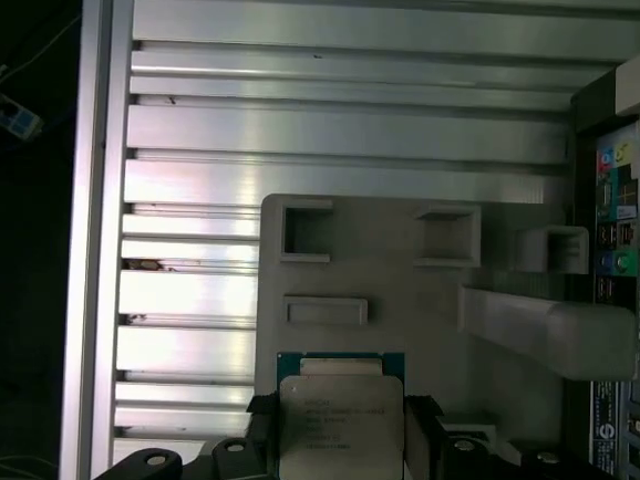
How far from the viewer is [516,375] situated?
1.007ft

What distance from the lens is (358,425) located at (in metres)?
0.143

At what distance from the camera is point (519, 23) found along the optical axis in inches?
12.72

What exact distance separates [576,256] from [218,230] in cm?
23.8

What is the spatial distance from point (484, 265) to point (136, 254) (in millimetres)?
247

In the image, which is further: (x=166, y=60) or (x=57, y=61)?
(x=57, y=61)

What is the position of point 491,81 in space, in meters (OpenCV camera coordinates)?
(0.125, -0.116, 0.321)

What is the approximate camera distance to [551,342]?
0.590ft

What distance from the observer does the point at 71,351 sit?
0.304 m

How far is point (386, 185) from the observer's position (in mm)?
315

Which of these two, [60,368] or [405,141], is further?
[60,368]

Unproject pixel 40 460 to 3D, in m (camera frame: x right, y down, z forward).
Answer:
(-0.714, 0.564, 1.092)

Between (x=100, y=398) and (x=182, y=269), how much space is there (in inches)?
4.24

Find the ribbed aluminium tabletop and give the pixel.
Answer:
(292, 118)

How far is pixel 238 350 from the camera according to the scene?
0.308 m

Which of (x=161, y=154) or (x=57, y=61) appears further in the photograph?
(x=57, y=61)

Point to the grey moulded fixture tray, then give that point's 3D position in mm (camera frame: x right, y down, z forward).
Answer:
(405,305), at (60, 46, 307)

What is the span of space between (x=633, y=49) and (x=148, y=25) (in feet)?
1.171

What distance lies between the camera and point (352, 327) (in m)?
0.304
